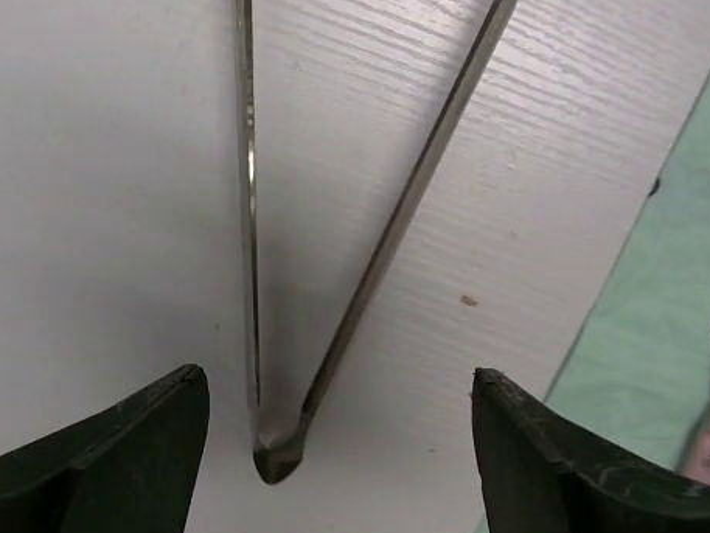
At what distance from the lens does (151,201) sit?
0.23 metres

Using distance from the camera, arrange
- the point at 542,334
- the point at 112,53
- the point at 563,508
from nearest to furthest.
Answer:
the point at 563,508, the point at 112,53, the point at 542,334

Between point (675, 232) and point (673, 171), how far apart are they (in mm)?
23

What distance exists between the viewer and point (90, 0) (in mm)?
209

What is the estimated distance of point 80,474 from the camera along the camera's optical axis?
0.08 m

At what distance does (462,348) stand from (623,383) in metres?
0.07

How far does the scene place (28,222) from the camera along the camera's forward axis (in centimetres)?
22.7

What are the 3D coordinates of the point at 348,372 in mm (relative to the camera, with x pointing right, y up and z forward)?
(-2, -43, 244)

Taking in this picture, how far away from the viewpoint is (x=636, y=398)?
249mm

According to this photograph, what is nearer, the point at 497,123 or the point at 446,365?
the point at 497,123

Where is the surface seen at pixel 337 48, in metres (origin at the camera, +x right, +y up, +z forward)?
(-0.006, 0.074, 0.215)

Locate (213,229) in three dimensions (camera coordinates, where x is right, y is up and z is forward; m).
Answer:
(-0.052, 0.014, 0.229)

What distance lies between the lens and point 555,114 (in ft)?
0.73

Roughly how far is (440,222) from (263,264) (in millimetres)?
68

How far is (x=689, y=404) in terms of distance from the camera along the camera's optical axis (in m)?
0.25

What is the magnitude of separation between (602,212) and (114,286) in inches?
7.37

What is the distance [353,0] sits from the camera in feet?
0.69

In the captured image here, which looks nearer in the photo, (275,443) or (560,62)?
(560,62)

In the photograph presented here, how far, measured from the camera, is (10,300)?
0.23m

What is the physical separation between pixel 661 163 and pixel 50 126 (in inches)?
8.70

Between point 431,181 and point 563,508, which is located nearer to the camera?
point 563,508

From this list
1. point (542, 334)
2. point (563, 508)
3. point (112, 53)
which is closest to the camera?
point (563, 508)

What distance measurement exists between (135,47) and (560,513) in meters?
0.20
